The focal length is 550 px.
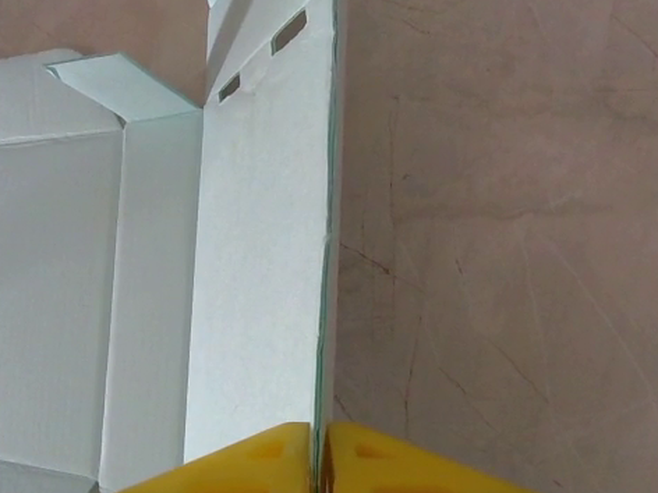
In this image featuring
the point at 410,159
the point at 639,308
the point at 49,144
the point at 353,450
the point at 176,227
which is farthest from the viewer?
the point at 49,144

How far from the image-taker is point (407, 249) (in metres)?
0.180

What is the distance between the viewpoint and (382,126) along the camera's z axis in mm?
186

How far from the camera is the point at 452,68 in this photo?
0.588 feet

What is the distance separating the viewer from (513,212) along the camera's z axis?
170mm

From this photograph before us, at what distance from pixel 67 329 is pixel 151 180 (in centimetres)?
7.4

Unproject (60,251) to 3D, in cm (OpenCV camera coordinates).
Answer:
(-11.6, 0.2, 23.1)

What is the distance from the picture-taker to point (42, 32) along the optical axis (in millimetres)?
245

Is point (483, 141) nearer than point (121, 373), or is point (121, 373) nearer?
point (483, 141)

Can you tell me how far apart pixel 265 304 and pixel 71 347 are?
100 millimetres

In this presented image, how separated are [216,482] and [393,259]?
119 mm

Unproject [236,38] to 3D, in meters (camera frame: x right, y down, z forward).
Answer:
(-0.035, -0.078, 0.202)

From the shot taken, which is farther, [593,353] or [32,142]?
[32,142]

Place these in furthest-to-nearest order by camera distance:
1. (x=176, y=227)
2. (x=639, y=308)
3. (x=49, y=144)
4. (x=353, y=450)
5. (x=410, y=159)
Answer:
(x=49, y=144) > (x=176, y=227) > (x=410, y=159) > (x=639, y=308) > (x=353, y=450)

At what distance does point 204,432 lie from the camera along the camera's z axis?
18.9 cm

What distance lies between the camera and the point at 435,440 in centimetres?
17.3

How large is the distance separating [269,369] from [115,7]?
16.9 centimetres

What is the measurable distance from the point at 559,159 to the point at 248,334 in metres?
0.112

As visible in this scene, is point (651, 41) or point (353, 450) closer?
point (353, 450)

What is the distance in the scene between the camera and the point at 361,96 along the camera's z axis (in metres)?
0.189

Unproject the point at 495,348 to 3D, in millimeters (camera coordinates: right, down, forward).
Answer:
(51, 31, 168)

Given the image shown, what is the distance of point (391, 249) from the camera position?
0.182 metres

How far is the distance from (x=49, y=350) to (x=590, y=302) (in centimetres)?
20.9
